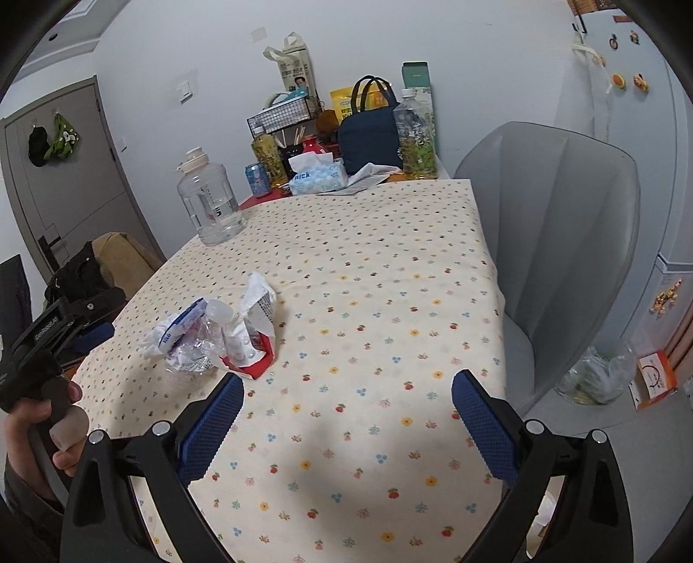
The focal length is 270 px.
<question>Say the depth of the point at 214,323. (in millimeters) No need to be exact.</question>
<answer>It's 266 mm away.</answer>
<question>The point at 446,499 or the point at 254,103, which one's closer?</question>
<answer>I'd say the point at 446,499.</answer>
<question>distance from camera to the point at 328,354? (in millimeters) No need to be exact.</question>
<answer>Somewhere near 244 mm.</answer>
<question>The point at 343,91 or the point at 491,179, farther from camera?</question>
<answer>The point at 343,91 is farther.</answer>
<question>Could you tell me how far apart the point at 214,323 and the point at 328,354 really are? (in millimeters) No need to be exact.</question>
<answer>I'd say 132 mm.</answer>
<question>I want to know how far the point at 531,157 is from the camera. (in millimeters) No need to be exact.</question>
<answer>Roughly 415 mm.</answer>
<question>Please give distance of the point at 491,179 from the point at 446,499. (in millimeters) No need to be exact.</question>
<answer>~615 mm</answer>
